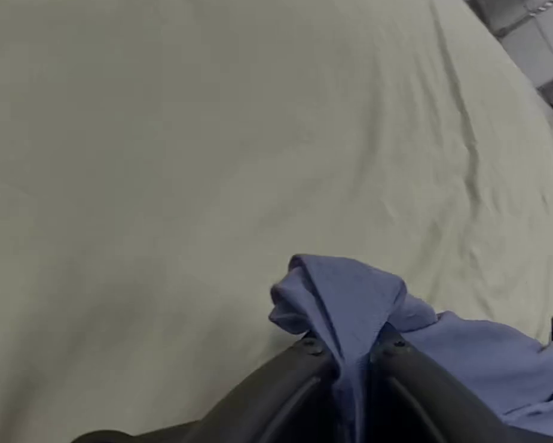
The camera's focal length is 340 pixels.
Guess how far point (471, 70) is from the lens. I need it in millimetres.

570 mm

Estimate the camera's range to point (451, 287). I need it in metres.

0.296 m

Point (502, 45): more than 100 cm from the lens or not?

Yes

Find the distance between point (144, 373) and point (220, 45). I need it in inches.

8.8 in

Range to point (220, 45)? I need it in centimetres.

23.7 cm

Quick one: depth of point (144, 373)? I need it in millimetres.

147 mm

